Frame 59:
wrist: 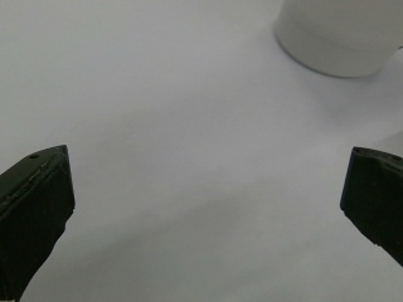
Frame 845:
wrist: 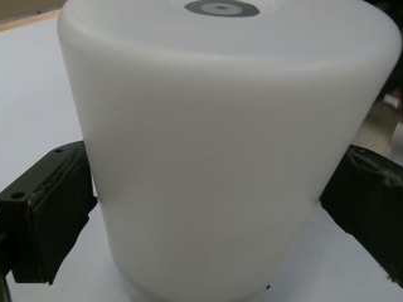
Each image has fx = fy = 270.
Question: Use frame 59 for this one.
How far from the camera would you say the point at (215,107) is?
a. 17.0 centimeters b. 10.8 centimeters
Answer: a. 17.0 centimeters

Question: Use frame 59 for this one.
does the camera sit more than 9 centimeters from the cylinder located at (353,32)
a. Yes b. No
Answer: a. Yes

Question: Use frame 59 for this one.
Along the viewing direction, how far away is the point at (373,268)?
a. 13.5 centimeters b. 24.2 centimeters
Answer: a. 13.5 centimeters

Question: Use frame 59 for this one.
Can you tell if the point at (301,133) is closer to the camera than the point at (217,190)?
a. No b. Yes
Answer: a. No

